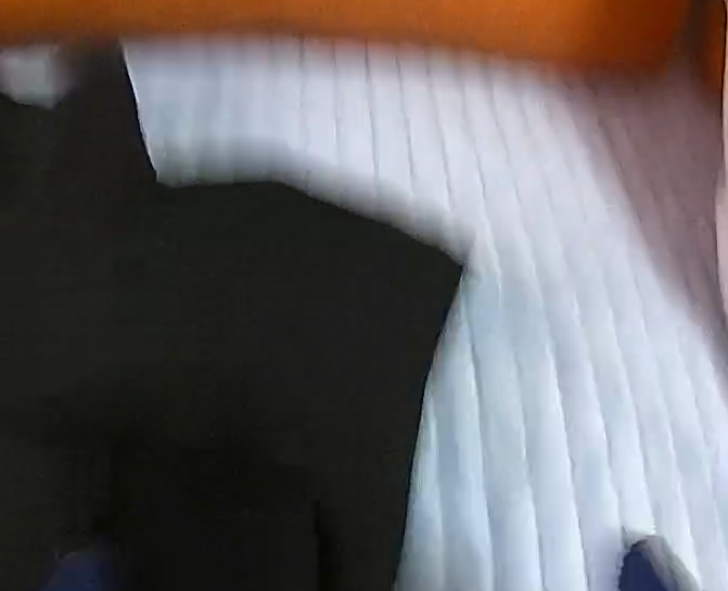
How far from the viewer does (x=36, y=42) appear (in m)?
0.307

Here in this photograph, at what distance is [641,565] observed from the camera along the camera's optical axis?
9.9 cm

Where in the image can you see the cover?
[627,338]

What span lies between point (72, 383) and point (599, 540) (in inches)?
7.08

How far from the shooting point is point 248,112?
290 mm

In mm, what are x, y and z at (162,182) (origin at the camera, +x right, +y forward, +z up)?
(-81, 258, 47)

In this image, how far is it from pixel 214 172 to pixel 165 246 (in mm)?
41

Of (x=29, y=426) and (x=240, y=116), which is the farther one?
(x=240, y=116)

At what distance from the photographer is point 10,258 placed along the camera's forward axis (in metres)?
0.236

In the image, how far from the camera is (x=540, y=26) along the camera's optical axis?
325 mm

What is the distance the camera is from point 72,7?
11.53 inches

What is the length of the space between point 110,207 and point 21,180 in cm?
4.7

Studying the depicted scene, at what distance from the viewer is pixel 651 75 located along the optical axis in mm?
349

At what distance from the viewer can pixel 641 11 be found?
31.7cm

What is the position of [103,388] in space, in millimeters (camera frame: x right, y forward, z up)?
(-86, 206, -30)

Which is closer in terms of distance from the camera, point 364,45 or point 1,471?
point 1,471

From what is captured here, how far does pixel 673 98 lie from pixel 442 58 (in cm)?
14.0
